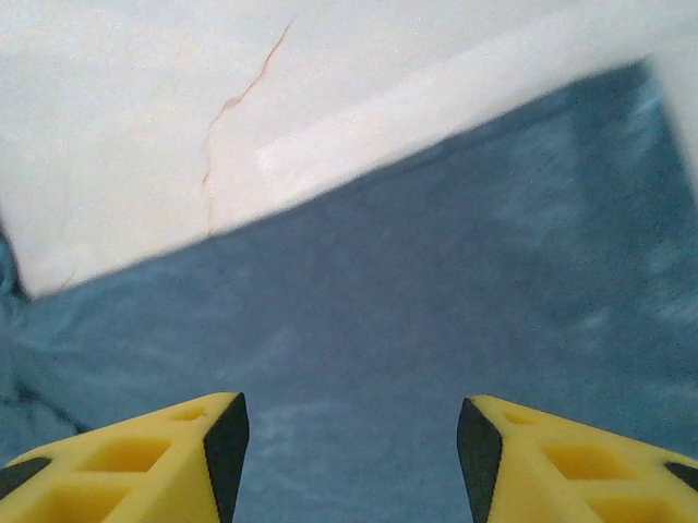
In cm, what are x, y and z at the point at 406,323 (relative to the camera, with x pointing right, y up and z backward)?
(2.6, -2.7, -18.6)

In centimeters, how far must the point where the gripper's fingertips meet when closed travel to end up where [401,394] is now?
11.1

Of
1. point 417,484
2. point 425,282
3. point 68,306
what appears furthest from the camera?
point 68,306

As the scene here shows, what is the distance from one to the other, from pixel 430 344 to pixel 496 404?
0.100 meters

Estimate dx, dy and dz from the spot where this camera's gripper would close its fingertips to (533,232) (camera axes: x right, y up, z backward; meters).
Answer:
(0.065, 0.044, -0.058)

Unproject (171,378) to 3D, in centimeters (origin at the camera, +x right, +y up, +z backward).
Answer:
(-11.4, -7.6, -27.7)

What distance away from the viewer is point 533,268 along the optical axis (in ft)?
0.509

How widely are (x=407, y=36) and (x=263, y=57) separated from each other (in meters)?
0.064

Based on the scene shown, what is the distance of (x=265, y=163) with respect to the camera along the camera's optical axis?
195mm

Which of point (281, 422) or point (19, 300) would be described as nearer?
point (281, 422)

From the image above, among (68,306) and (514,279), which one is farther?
(68,306)

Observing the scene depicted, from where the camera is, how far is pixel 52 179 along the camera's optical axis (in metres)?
0.273

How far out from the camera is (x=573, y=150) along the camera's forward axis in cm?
13.8

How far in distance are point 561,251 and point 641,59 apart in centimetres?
6.2

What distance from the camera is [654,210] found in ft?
0.436

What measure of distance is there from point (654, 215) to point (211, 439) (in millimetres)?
142

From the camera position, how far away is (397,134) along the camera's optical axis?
0.163 meters

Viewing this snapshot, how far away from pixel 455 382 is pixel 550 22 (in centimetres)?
13.8

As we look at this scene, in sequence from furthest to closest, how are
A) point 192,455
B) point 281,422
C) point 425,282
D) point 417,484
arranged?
point 281,422 → point 417,484 → point 425,282 → point 192,455

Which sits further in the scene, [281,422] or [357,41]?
[281,422]

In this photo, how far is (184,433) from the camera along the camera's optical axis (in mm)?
71

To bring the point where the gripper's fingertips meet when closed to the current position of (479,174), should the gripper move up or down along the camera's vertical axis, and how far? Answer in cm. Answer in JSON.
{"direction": "up", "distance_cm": 6.5}

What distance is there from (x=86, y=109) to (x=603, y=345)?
279 mm

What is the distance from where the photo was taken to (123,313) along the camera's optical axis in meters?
0.280

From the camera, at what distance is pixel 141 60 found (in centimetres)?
21.0

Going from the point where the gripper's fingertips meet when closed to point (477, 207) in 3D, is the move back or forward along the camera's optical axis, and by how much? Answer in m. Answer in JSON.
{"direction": "forward", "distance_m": 0.064}

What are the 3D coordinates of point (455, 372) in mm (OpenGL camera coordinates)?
(46, -47, -182)
